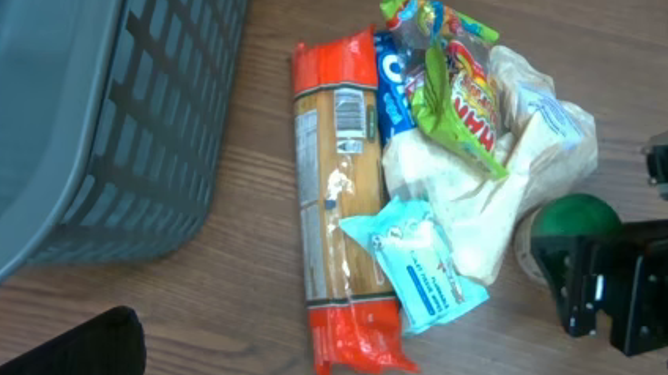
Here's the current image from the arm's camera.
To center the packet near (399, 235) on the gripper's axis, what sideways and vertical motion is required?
Left: 0.5 cm, down: 15.5 cm.
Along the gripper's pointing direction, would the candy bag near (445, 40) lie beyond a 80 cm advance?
No.
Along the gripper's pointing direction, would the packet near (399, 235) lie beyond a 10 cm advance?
Yes.
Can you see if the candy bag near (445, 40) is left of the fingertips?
No.
